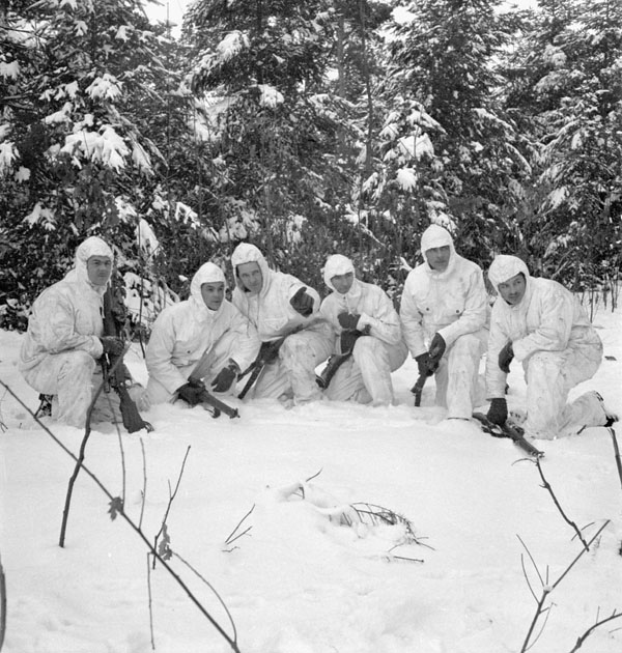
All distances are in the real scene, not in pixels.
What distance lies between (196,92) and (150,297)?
3729 mm

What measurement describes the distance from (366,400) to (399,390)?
0.64 m

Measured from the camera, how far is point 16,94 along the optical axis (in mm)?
7871

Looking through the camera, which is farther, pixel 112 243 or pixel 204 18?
pixel 204 18

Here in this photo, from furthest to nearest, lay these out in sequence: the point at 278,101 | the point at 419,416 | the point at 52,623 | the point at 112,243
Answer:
the point at 278,101 → the point at 112,243 → the point at 419,416 → the point at 52,623

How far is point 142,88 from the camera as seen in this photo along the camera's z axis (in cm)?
807

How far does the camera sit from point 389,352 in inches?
218

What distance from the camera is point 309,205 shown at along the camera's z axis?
861 cm

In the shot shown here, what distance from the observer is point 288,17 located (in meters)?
10.8

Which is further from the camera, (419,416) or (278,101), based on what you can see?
(278,101)

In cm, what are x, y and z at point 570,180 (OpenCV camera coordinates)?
(436, -245, 1105)

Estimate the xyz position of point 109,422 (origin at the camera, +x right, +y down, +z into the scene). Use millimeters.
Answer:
(-1476, 702, 4812)

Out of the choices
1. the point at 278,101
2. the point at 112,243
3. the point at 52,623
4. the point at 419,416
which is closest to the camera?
the point at 52,623

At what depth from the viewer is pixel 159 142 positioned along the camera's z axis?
29.9ft

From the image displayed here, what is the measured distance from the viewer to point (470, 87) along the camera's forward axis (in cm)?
1097

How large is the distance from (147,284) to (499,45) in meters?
7.88

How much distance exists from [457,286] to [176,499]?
3123 mm

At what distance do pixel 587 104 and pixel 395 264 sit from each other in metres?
5.28

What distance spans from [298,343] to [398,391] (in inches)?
45.2

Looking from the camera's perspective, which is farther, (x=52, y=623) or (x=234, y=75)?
(x=234, y=75)

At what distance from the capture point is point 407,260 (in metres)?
9.62

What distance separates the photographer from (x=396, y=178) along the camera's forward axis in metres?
8.70

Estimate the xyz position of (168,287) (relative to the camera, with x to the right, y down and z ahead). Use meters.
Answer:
(-1.81, -0.49, 8.33)
